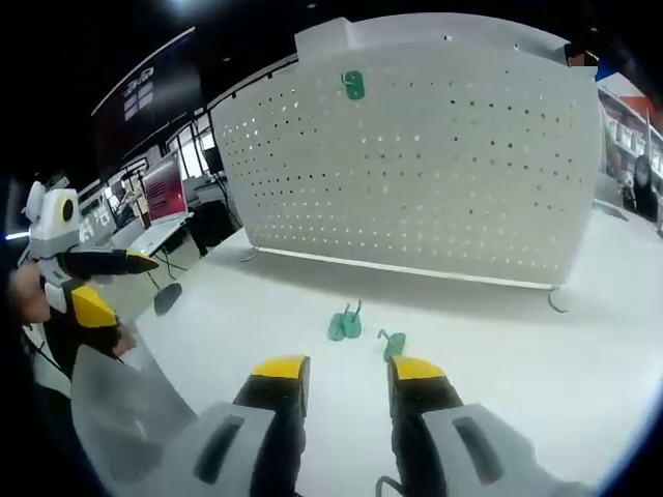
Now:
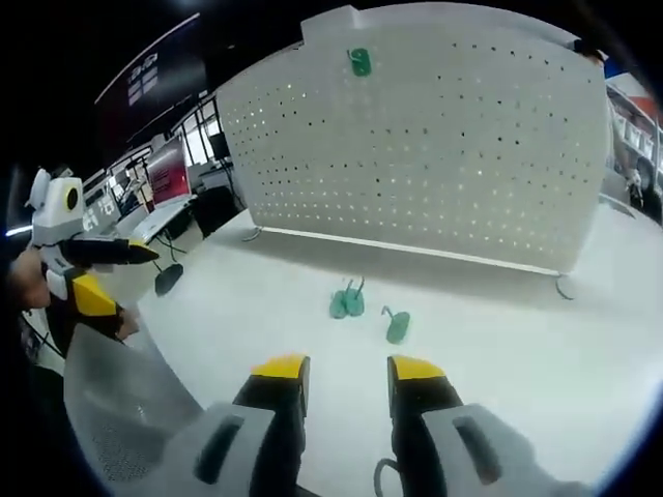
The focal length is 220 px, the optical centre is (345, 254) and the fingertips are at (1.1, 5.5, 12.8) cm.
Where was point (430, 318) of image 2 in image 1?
[426, 337]
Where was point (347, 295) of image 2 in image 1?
[345, 318]
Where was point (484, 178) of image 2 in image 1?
[476, 199]
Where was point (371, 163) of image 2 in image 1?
[365, 185]
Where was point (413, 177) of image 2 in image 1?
[407, 199]
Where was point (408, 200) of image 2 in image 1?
[403, 222]
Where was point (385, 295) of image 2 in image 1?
[381, 317]
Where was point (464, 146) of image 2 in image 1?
[456, 169]
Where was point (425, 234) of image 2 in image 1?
[419, 255]
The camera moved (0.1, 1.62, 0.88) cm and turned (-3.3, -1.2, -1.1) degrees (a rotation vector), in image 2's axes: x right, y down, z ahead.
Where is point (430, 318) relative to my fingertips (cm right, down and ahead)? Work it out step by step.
Same point in image 1: (426, 337)
Lens distortion: small
Without the rotation = (426, 337) rotated by (3.3, 1.2, 1.1) degrees = (428, 325)
Disparity in y = 325 - 318 = 7 px, too small to triangulate
Depth by eye ≈ 26.0 cm
Right of the camera ≈ 11.0 cm
Down from the camera ≈ 8.2 cm
Offset = (right, down, depth) - fingertips = (11.0, 8.2, 26.0) - (1.1, 5.5, 12.8) = (9.9, 2.7, 13.2) cm
Between the fingers? no
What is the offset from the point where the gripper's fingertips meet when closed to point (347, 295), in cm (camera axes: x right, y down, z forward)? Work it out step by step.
Same point in image 1: (345, 318)
Lens distortion: small
Without the rotation = (345, 318) rotated by (3.3, 1.2, 1.1) degrees = (348, 305)
Disparity in y = 305 - 295 = 10 px
Pixels from centre = 305 - 254 = 51 px
Depth = (focal length × move down - pixels from centre × move ahead) / disparity = (220 × 1.62 - 51 × 0.88) / 10 = (356.4 - 44.88) / 10 = 311.52 / 10 = 31.2 cm
Right of the camera = (x - centre x) × depth / focal length = (347 - 345) × 31.2 / 220 = 0.3 cm
Down from the camera = (y - centre y) × depth / focal length = (295 - 254) × 31.2 / 220 = 5.8 cm
Offset = (right, down, depth) - fingertips = (0.3, 5.8, 31.2) - (1.1, 5.5, 12.8) = (-0.8, 0.3, 18.4) cm
Between the fingers? no
